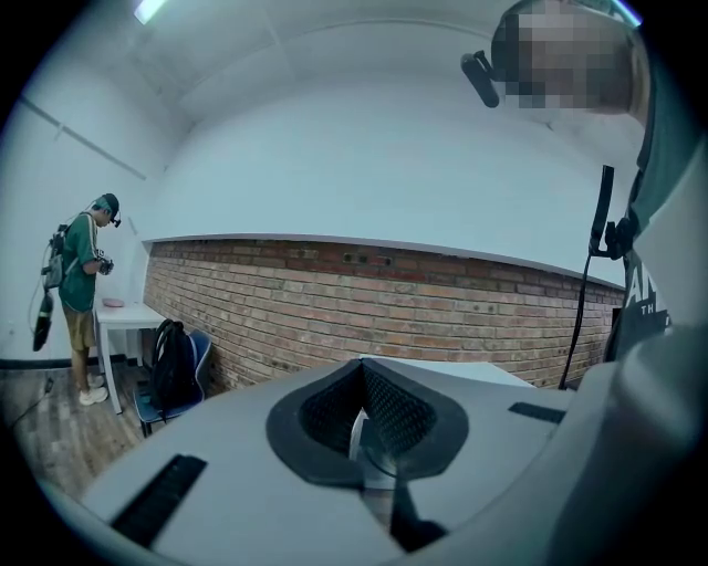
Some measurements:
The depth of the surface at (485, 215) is 63.0cm.
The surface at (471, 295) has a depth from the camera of 72.1cm.
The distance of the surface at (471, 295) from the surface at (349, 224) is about 67.3cm.
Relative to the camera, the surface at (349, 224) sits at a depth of 69.5cm.
